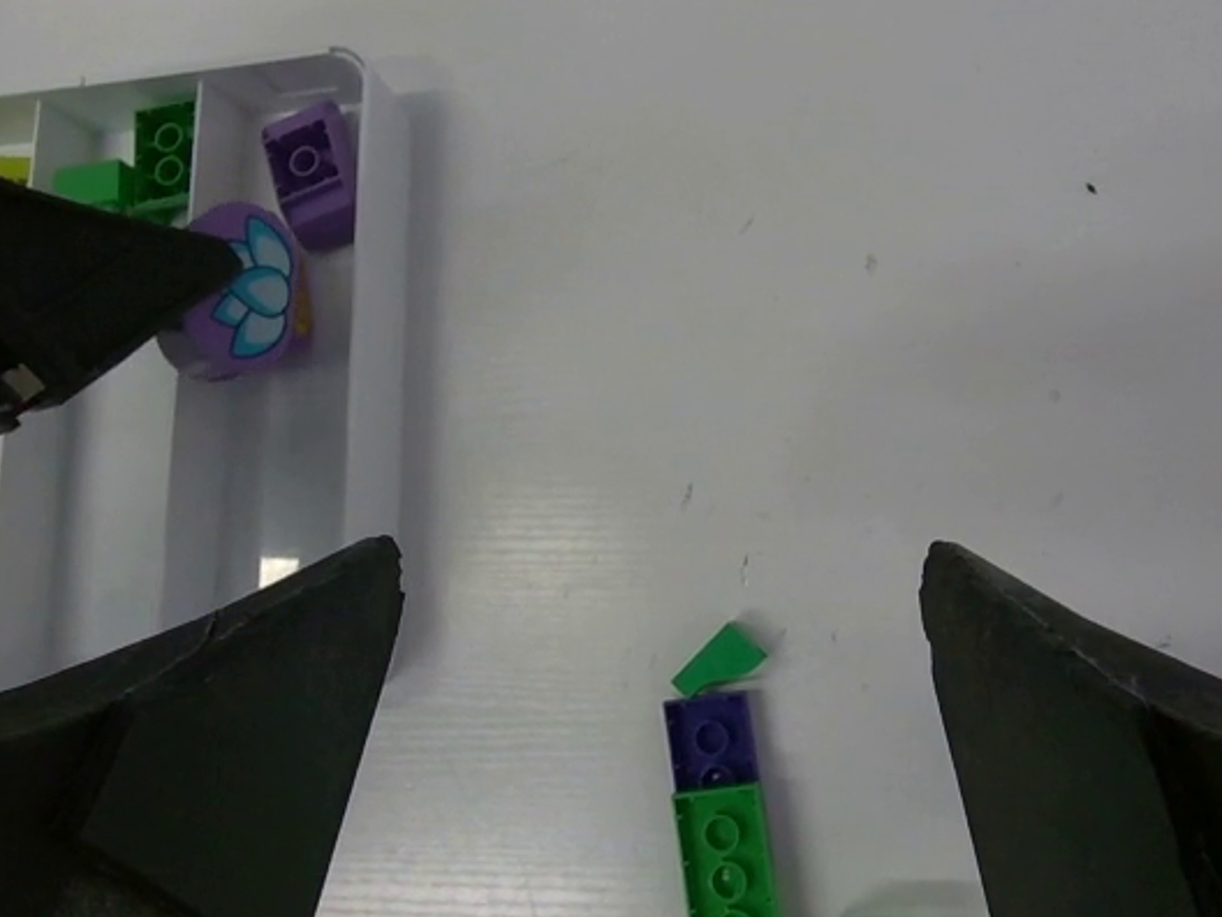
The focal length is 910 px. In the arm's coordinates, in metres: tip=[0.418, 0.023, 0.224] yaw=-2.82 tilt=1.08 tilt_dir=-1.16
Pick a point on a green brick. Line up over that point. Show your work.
Green brick: pixel (720, 823)
Spot straight below the gripper: (768, 604)
Gap right in the image ≈ -0.016 m
Gap up in the image ≈ -0.078 m
Image right, in the arm's axes = (cos(yaw), sin(yaw)) = (cos(-2.82), sin(-2.82)) = (-0.949, -0.316)
Image up, in the arm's axes = (-sin(yaw), cos(yaw)) = (0.316, -0.949)
Move = gap right × image right + gap up × image up = -0.016 × (-0.949, -0.316) + (-0.078) × (0.316, -0.949) = (-0.009, 0.079) m
Goal = tip + move = (0.418, 0.023) + (-0.009, 0.079) = (0.409, 0.102) m
Distance to move = √((-0.009)² + 0.079²) = 0.080 m
Lined up before the move (within 0.02 m)? 0.080 ≥ 0.02, so no
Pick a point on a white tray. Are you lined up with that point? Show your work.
White tray: pixel (165, 494)
Spot straight below the gripper: (768, 604)
Gap right in the image ≈ -0.262 m
Gap up in the image ≈ 0.047 m
Image right, in the arm's axes = (cos(yaw), sin(yaw)) = (cos(-2.82), sin(-2.82)) = (-0.949, -0.316)
Image up, in the arm's axes = (-sin(yaw), cos(yaw)) = (0.316, -0.949)
Move = gap right × image right + gap up × image up = -0.262 × (-0.949, -0.316) + 0.047 × (0.316, -0.949) = (0.263, 0.038) m
Goal = tip + move = (0.418, 0.023) + (0.263, 0.038) = (0.681, 0.061) m
Distance to move = √(0.263² + 0.038²) = 0.266 m
Lined up (within 0.02 m)? 0.266 ≥ 0.02, so no
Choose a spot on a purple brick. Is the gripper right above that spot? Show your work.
Purple brick: pixel (308, 147)
Spot straight below the gripper: (768, 604)
Gap right in the image ≈ -0.191 m
Gap up in the image ≈ 0.192 m
Image right, in the arm's axes = (cos(yaw), sin(yaw)) = (cos(-2.82), sin(-2.82)) = (-0.949, -0.316)
Image up, in the arm's axes = (-sin(yaw), cos(yaw)) = (0.316, -0.949)
Move = gap right × image right + gap up × image up = -0.191 × (-0.949, -0.316) + 0.192 × (0.316, -0.949) = (0.242, -0.122) m
Goal = tip + move = (0.418, 0.023) + (0.242, -0.122) = (0.660, -0.099) m
Distance to move = √(0.242² + (-0.122)²) = 0.271 m
Lined up (within 0.02 m)? 0.271 ≥ 0.02, so no
